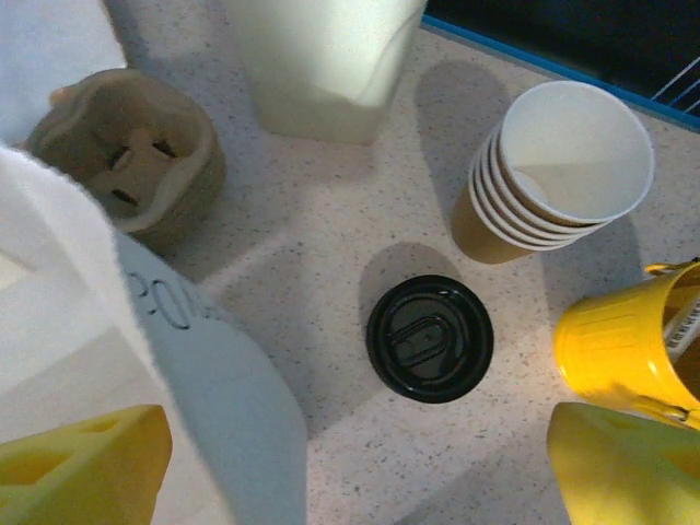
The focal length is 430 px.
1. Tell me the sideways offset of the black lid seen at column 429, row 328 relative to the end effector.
Right: 2.2 inches
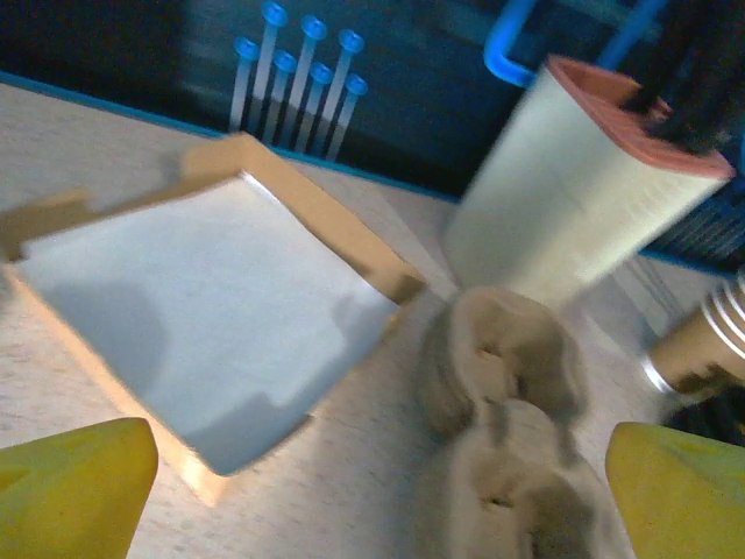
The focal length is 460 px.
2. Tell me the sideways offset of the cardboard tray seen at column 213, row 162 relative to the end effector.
Left: 5.6 inches
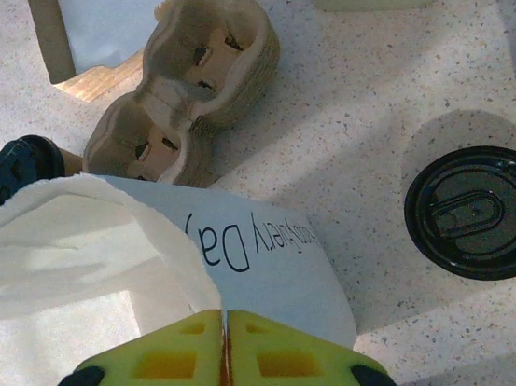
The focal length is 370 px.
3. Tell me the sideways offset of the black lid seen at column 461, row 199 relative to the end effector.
Right: 6.8 inches
